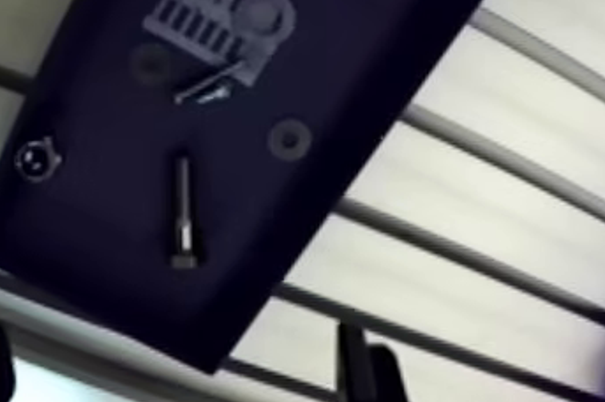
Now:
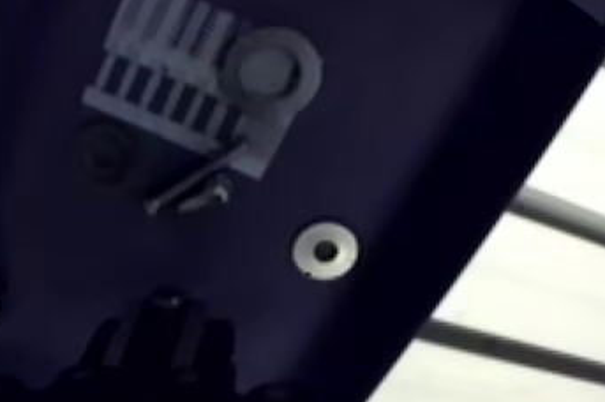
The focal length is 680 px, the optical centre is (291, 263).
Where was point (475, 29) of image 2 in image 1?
[396, 0]
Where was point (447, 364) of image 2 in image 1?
[368, 242]
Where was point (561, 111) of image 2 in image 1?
[442, 48]
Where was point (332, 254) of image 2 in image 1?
[293, 143]
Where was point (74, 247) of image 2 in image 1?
[121, 125]
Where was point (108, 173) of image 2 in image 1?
[153, 73]
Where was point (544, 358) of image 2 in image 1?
[449, 252]
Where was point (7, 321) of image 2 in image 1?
[66, 175]
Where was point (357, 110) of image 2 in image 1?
[317, 46]
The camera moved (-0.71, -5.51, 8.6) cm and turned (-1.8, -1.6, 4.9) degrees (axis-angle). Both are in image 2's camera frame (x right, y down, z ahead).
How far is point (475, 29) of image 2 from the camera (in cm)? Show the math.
Match in image 1: (396, 0)
Lens distortion: too large to triangulate
Estimated depth ≈ 15.5 cm
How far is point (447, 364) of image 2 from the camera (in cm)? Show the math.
Match in image 1: (368, 242)
Lens distortion: small
Corrected for the turn = (368, 242) rotated by (1.8, 1.6, -4.9) degrees = (384, 213)
Parallax in y = 213 - 364 = -151 px
Pixels from centre = 213 - 263 = -50 px
Depth = (focal length × move down - pixels from centre × move ahead) / parallax = (680 × (-5.51) - (-50) × 8.6) / (-151) = (-3746.8 - (-430)) / (-151) = -3316.8 / (-151) = 22.0 cm
